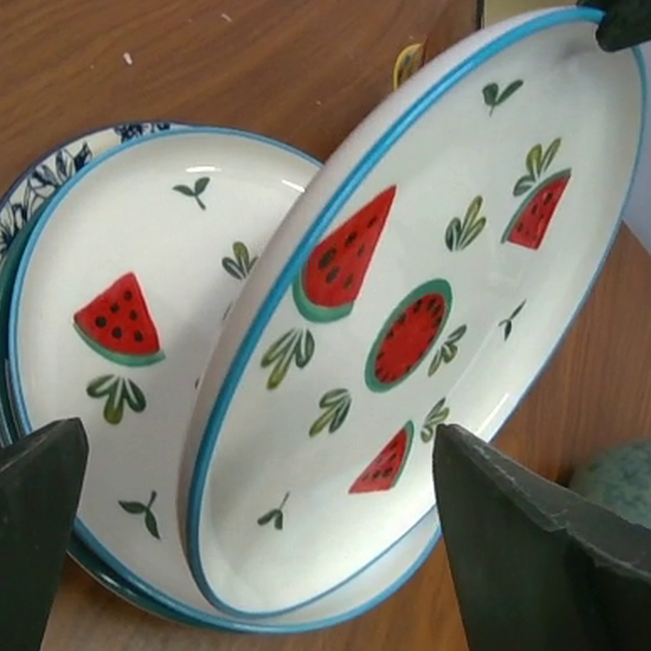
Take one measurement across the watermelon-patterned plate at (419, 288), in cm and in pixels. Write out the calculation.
Actual size ~ 17.9 cm
Edge pixels: (205, 595), (595, 32)
Size in the image = sqrt((595 - 205)**2 + (595 - 32)**2) = 685 px
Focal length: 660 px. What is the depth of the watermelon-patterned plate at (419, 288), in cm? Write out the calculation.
Depth = focal length * actual size / size in the image = 660 * 17.9 / 685 = 17.2 cm
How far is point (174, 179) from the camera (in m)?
0.275
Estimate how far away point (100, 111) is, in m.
0.311
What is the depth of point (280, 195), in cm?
30.4
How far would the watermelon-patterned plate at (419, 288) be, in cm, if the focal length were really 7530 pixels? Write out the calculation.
Depth = focal length * actual size / size in the image = 7530 * 17.9 / 685 = 196.8 cm
